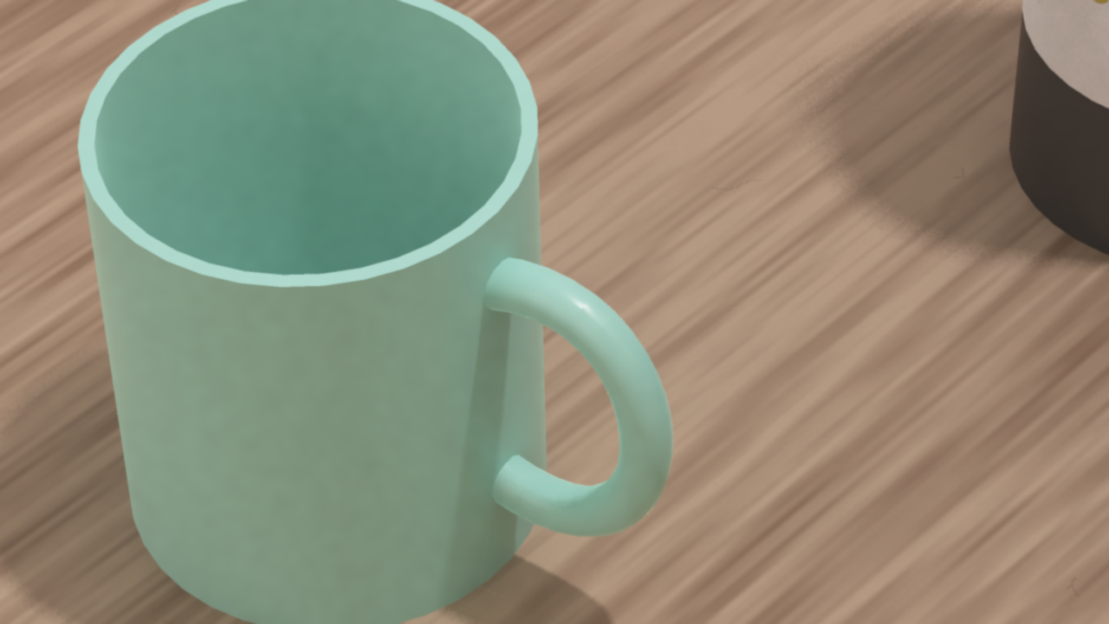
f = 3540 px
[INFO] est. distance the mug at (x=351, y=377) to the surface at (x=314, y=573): 5.3cm.
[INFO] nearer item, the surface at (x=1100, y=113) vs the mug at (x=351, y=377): The mug at (x=351, y=377).
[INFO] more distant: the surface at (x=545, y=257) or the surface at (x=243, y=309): The surface at (x=545, y=257).
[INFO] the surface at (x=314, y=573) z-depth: 67.7cm.
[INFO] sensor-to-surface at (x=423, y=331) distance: 64.0cm.
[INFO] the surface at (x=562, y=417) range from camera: 73.0cm.
